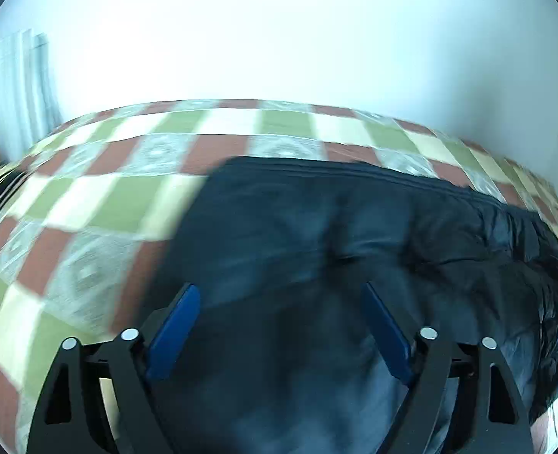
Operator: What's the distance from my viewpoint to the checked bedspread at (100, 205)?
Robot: The depth is 0.232 m.
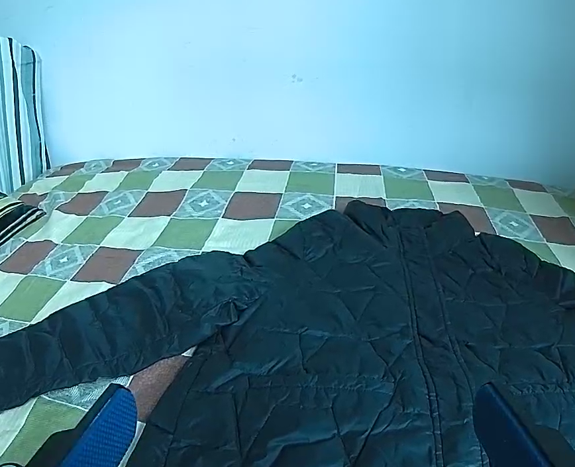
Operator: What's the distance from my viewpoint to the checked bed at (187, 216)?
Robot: The depth is 0.716 m.
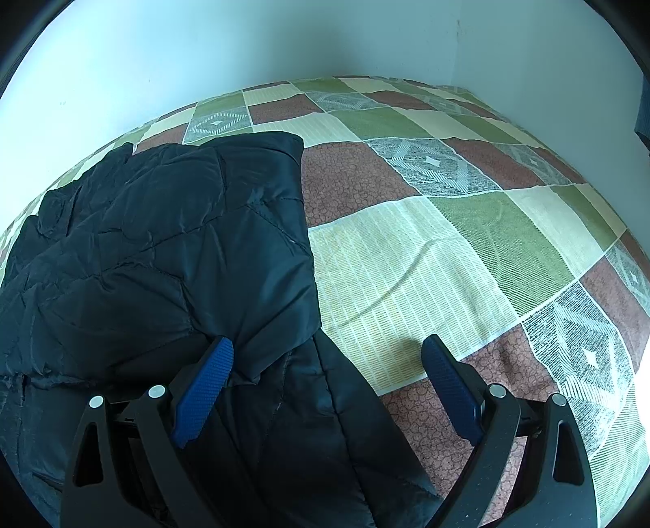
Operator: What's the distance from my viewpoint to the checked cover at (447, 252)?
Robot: The depth is 0.135 m.
